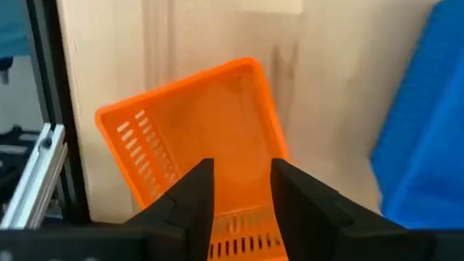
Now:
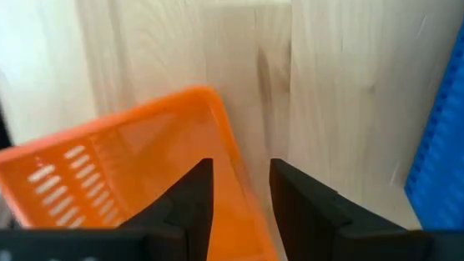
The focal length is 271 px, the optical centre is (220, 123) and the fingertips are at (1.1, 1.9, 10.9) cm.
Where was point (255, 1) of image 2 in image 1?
[276, 10]
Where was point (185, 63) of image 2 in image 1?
[218, 50]
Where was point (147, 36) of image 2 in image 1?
[192, 28]
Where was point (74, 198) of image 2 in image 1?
[142, 147]
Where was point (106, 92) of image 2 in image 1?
[155, 70]
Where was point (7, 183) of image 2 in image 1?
[106, 130]
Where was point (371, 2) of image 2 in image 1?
[358, 20]
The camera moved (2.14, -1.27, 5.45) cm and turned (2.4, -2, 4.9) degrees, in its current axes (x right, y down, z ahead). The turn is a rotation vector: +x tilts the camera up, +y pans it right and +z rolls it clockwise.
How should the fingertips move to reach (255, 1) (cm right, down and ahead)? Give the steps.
Match in image 1: (276, 10)
Lens distortion: small
Corrected for the turn = (276, 10) rotated by (-2.4, 2, -4.9) degrees = (276, 18)
Disparity in x = 276 - 255 = 21 px
Pixels from centre = 276 - 220 = 56 px
Depth = (focal length * move right - pixels from centre * move ahead) / disparity = (271 * 2.14 - 56 * 5.45) / 21 = (579.94 - 305.2) / 21 = 274.74 / 21 = 13.1 cm
Right of the camera = (x - centre x) * depth / focal length = (255 - 220) * 13.1 / 271 = 1.7 cm
Down from the camera = (y - centre y) * depth / focal length = (1 - 123) * 13.1 / 271 = -5.9 cm
Offset = (right, down, depth) - fingertips = (1.7, -5.9, 13.1) - (1.1, 1.9, 10.9) = (0.6, -7.8, 2.2) cm
Between the fingers? no
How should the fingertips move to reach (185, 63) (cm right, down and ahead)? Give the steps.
Match in image 1: (218, 50)
Lens distortion: small
Corrected for the turn = (218, 50) rotated by (-2.4, 2, -4.9) degrees = (222, 62)
Disparity in x = 222 - 185 = 37 px
Pixels from centre = 222 - 220 = 2 px
Depth = (focal length * move right - pixels from centre * move ahead) / disparity = (271 * 2.14 - 2 * 5.45) / 37 = (579.94 - 10.9) / 37 = 569.04 / 37 = 15.4 cm
Right of the camera = (x - centre x) * depth / focal length = (185 - 220) * 15.4 / 271 = -2.0 cm
Down from the camera = (y - centre y) * depth / focal length = (63 - 123) * 15.4 / 271 = -3.4 cm
Offset = (right, down, depth) - fingertips = (-2.0, -3.4, 15.4) - (1.1, 1.9, 10.9) = (-3.1, -5.3, 4.5) cm
Between the fingers? no
